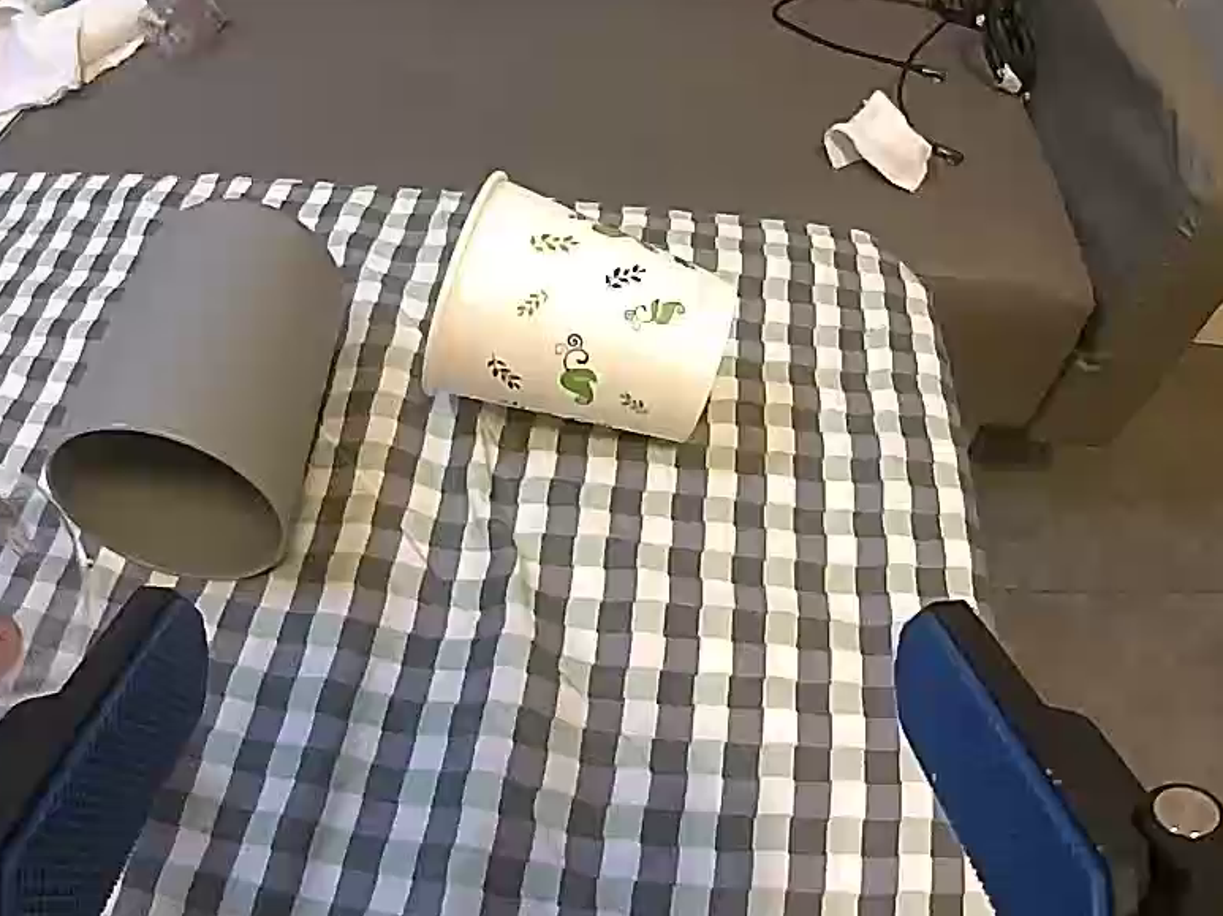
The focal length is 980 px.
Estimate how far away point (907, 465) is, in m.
0.30
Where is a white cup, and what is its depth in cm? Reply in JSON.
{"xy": [551, 312], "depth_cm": 27.3}
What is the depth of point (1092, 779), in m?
0.07
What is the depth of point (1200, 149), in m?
0.59
